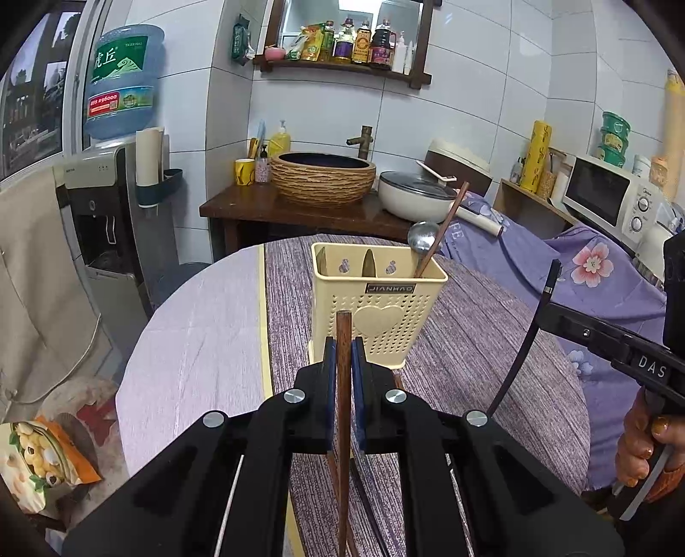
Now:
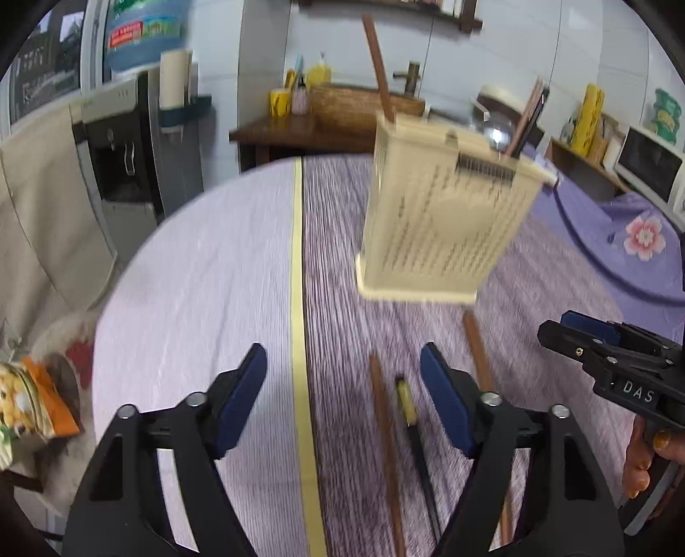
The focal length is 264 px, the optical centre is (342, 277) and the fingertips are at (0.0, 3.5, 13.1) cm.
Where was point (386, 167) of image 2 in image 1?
[317, 295]
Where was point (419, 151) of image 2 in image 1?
[339, 285]
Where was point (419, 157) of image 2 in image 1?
[339, 288]
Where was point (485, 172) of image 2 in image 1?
[390, 289]
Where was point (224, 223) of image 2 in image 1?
[205, 310]
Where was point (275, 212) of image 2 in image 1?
[245, 301]
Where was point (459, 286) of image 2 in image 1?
[385, 360]
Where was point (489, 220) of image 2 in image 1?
[400, 317]
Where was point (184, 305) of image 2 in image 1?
[186, 381]
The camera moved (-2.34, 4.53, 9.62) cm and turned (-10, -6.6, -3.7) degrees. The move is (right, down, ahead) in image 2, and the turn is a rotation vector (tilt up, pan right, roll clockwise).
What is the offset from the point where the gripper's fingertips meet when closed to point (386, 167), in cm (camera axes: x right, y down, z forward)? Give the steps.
Match in image 1: (317, 295)
Lens distortion: too large to triangulate
Estimated depth ≈ 16.4 cm
Right of the camera ≈ 2.9 cm
Down from the camera ≈ -7.3 cm
From the fingertips = (right, down, depth) - fingertips = (2.9, -7.3, 16.4) - (0.0, 3.5, 13.1) = (2.9, -10.8, 3.3) cm
If I closed now, would that point be between the fingertips? no
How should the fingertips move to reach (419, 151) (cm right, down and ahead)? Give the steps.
Match in image 1: (339, 285)
Lens distortion: too large to triangulate
Estimated depth ≈ 15.0 cm
Right of the camera ≈ 4.9 cm
Down from the camera ≈ -8.0 cm
From the fingertips = (right, down, depth) - fingertips = (4.9, -8.0, 15.0) - (0.0, 3.5, 13.1) = (4.9, -11.5, 1.9) cm
If I closed now, would that point be between the fingertips? no
